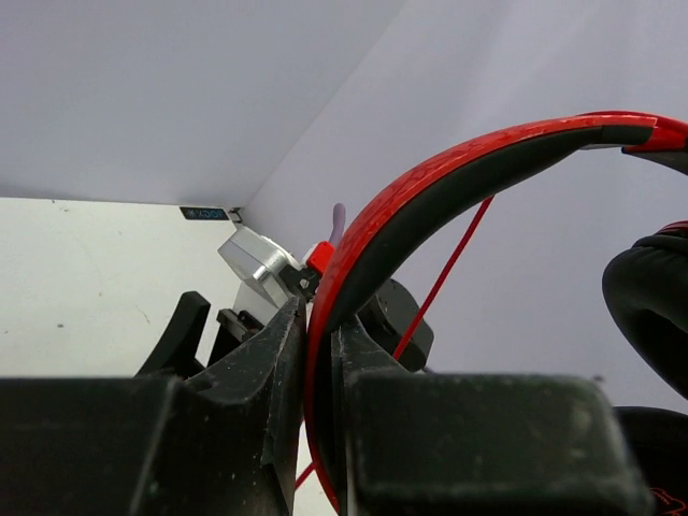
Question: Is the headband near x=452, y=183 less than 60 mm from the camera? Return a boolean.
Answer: false

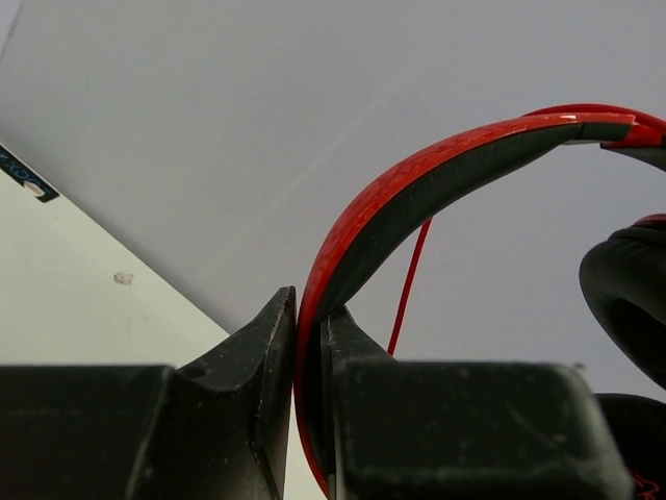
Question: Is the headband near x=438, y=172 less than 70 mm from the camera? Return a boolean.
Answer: false

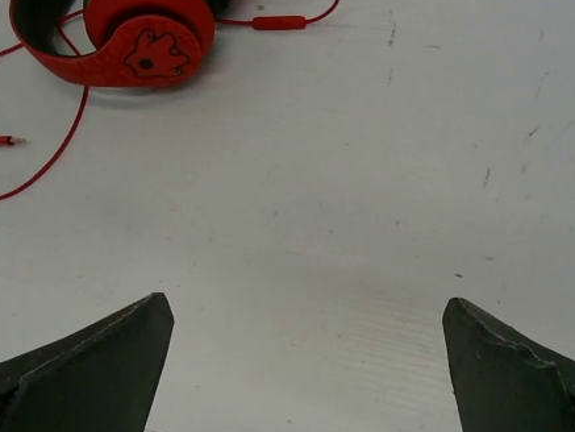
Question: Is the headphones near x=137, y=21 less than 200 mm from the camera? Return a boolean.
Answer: false

